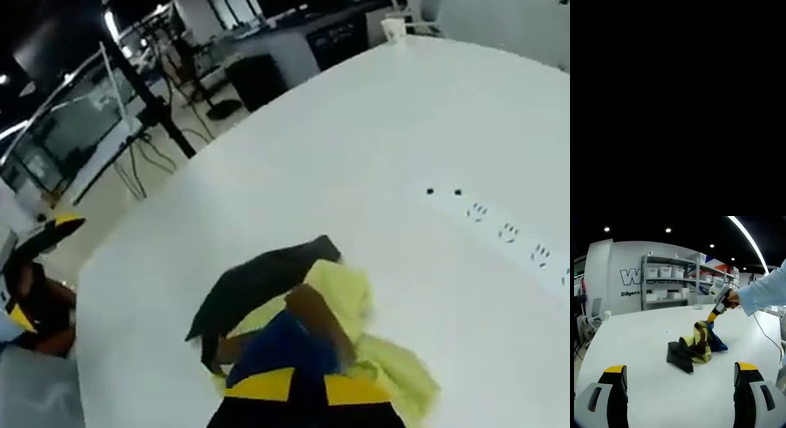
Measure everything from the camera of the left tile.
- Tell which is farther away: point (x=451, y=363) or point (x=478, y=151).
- point (x=478, y=151)
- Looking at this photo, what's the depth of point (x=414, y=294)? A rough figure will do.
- approximately 22 cm
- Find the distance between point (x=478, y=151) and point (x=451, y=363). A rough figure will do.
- approximately 27 cm
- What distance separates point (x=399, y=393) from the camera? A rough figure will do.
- approximately 16 cm
